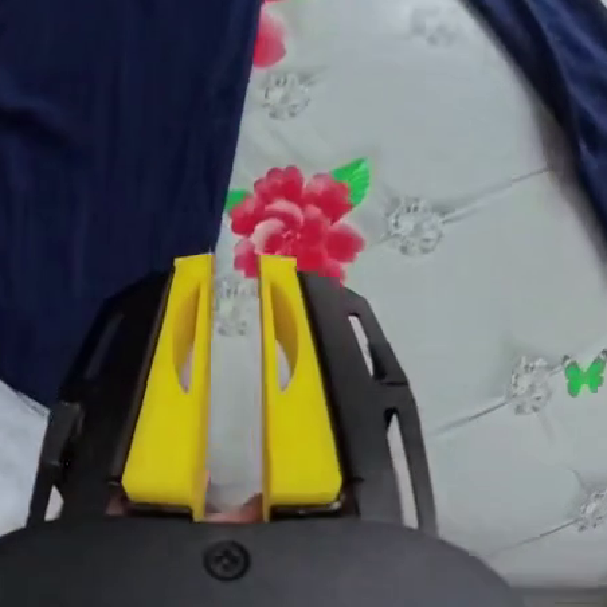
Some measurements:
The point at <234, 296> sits 9.2 in from the camera.
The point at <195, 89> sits 9.0 in from the camera.
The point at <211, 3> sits 8.7 in from the camera.
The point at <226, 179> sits 9.1 in from the camera.
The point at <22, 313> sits 9.8 in from the camera.
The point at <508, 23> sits 7.9 in from the camera.
